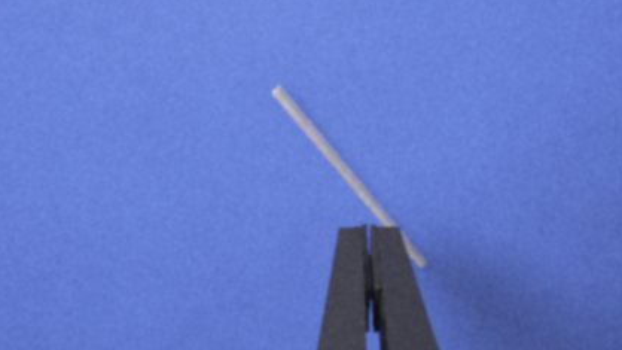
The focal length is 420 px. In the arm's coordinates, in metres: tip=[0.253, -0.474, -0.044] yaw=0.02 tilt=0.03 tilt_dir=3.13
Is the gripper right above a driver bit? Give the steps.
Driver bit: pixel (341, 167)
Going straight down, the gripper lands at: (366, 180)
Error right in the image ≈ -0.007 m
Error up in the image ≈ 0.006 m
Image right, in the arm's axes = (cos(yaw), sin(yaw)) = (cos(0.02), sin(0.02)) = (1.000, 0.020)
Image up, in the arm's axes = (-sin(yaw), cos(yaw)) = (-0.020, 1.000)
Move = error right · image right + error up · image up = -0.007 · (1.000, 0.020) + 0.006 · (-0.020, 1.000) = (-0.007, 0.006) m
New position = tip + move = (0.253, -0.474) + (-0.007, 0.006) = (0.246, -0.468) m
Distance to move = √((-0.007)² + 0.006²) = 0.009 m
Lined up (within 0.02 m)? 0.009 < 0.02, so yes
